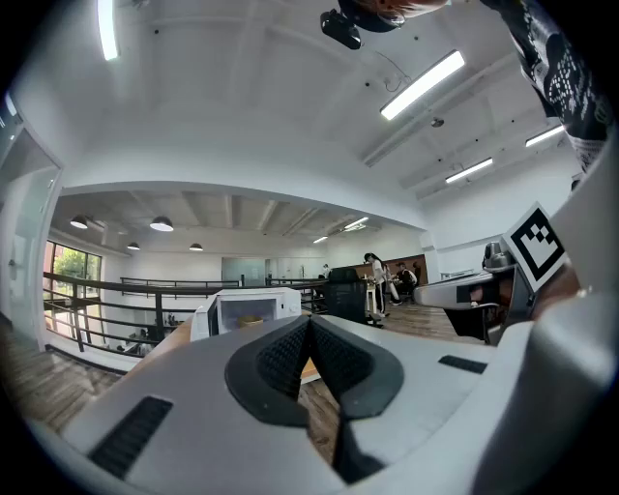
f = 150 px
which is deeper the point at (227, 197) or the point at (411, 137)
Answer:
The point at (227, 197) is deeper.
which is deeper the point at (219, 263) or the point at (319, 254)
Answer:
The point at (319, 254) is deeper.
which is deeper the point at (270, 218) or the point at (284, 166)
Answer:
The point at (270, 218) is deeper.
